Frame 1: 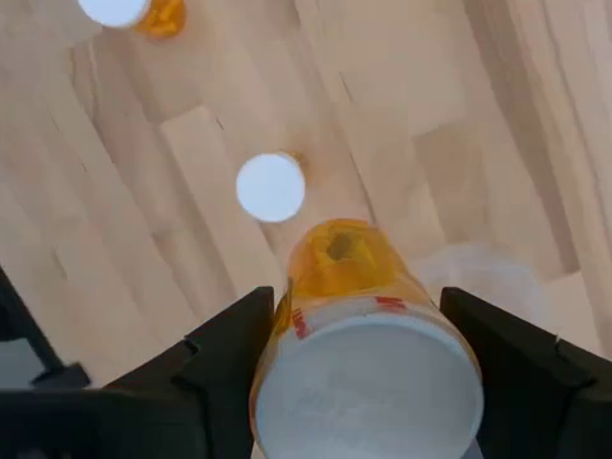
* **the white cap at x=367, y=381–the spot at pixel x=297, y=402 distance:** 0.014 m.
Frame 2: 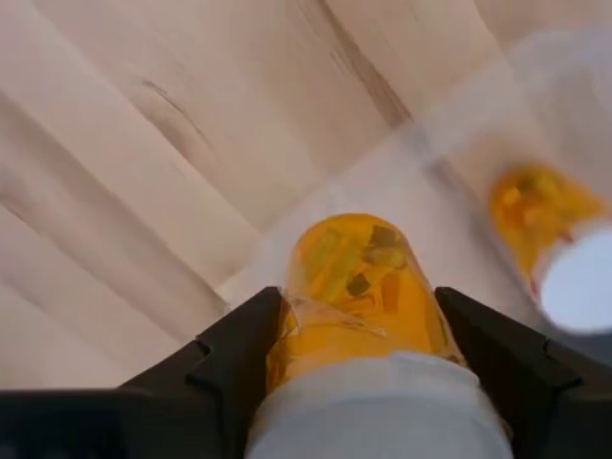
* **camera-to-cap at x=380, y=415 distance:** 0.062 m.
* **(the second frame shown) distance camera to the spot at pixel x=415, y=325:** 0.077 m.
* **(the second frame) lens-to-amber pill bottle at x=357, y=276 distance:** 0.094 m.
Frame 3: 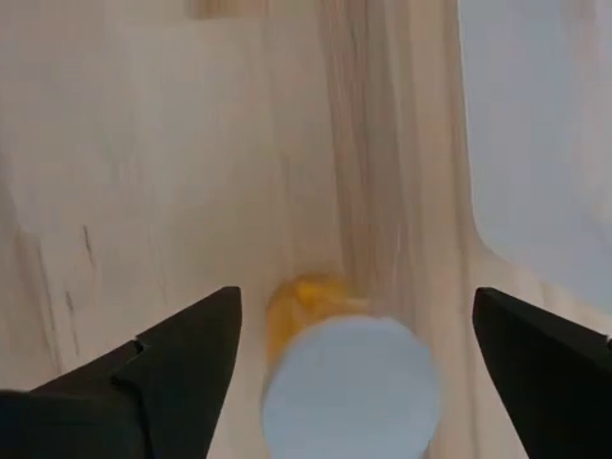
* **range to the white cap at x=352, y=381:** 0.081 m.
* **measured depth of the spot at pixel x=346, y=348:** 0.079 m.
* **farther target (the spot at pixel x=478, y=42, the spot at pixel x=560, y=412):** The spot at pixel x=478, y=42.
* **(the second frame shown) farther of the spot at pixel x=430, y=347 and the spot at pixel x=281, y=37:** The spot at pixel x=281, y=37.
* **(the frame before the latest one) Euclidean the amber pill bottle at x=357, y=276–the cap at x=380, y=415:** 0.036 m.
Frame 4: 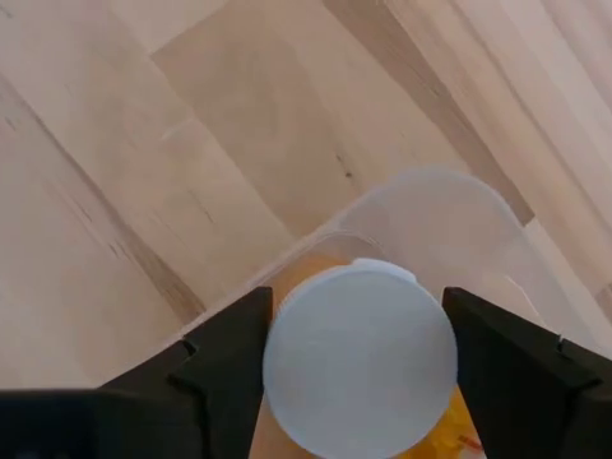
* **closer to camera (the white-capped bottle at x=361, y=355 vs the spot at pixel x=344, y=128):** The white-capped bottle at x=361, y=355.
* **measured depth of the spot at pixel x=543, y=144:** 0.187 m.
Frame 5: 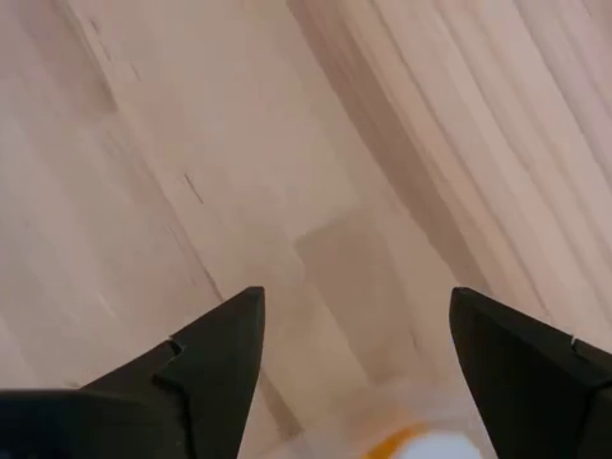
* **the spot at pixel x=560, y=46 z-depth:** 0.271 m.
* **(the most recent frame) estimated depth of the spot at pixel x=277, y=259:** 0.225 m.
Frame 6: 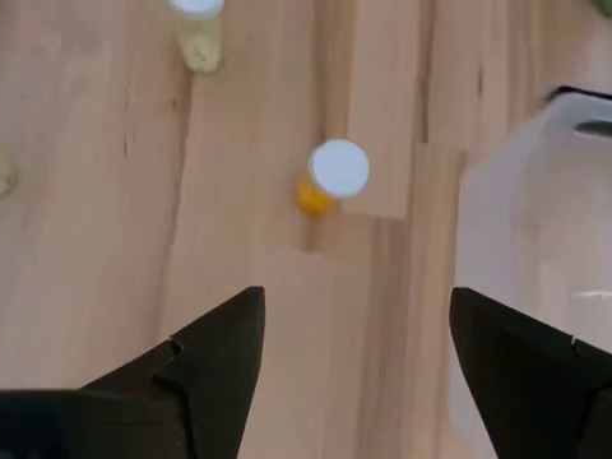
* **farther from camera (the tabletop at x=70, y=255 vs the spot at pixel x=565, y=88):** The spot at pixel x=565, y=88.
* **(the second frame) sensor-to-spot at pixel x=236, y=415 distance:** 0.067 m.
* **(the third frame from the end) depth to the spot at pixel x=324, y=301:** 0.087 m.
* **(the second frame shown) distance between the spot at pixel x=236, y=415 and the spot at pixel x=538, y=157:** 0.184 m.
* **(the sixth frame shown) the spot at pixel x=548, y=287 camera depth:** 0.268 m.
